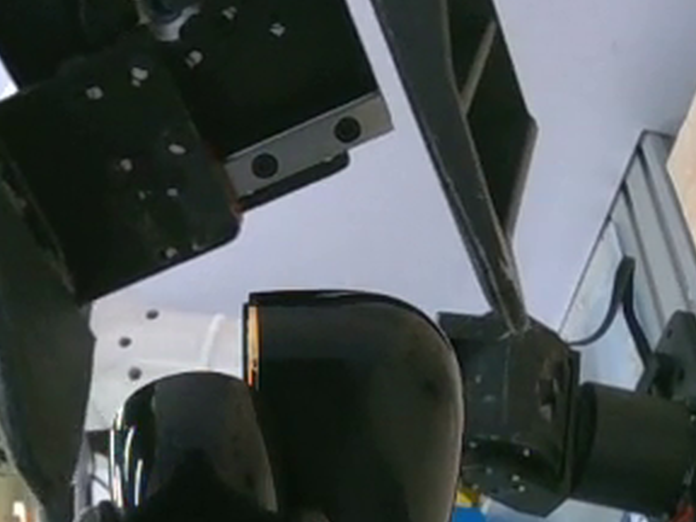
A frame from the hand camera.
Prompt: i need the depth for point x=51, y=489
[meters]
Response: 0.171

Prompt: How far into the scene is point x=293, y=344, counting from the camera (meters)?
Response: 0.139

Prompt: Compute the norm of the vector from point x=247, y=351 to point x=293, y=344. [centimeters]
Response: 1.0

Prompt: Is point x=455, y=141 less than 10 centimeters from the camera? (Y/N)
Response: N

